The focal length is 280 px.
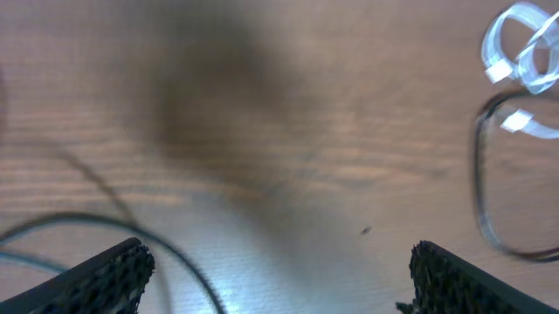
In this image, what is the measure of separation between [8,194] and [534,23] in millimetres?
522

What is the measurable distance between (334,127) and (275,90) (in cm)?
6.3

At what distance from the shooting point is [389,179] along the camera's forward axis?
10.35 inches

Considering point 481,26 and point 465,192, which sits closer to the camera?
point 465,192

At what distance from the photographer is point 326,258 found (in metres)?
0.246

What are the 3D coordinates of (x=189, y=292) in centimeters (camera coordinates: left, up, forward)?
(7.3, -10.8, 22.5)

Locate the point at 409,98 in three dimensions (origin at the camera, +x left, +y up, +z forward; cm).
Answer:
(-12.4, 5.8, 27.4)

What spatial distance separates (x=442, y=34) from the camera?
0.943 ft

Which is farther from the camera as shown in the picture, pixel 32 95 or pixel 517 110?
pixel 517 110

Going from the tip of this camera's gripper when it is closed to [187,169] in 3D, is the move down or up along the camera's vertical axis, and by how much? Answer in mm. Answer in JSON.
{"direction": "up", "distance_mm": 24}

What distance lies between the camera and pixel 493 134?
0.940 feet

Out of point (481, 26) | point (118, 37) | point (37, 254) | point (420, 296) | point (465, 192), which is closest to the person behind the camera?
point (420, 296)

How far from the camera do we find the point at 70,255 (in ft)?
0.698

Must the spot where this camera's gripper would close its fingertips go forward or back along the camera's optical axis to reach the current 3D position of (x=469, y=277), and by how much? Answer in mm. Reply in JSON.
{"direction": "back", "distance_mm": 24}

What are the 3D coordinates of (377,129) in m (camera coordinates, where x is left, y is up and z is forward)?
(-0.090, 0.026, 0.265)

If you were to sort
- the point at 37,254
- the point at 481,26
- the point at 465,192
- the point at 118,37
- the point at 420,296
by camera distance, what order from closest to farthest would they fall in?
the point at 420,296 < the point at 37,254 < the point at 118,37 < the point at 465,192 < the point at 481,26

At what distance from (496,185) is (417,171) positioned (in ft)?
0.290

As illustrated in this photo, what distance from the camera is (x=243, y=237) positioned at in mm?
236

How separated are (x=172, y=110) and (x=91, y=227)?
0.110 m

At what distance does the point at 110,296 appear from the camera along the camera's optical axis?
0.261ft

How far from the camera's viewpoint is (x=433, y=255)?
8.7 centimetres

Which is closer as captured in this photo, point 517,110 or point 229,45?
point 229,45

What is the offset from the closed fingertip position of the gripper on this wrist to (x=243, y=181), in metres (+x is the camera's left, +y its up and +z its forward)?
(0.031, 0.013, 0.145)

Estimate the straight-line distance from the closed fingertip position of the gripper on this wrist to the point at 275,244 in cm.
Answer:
15.0

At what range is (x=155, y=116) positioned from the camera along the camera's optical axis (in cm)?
23.3

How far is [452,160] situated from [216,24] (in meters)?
0.256

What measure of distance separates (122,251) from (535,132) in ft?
1.259
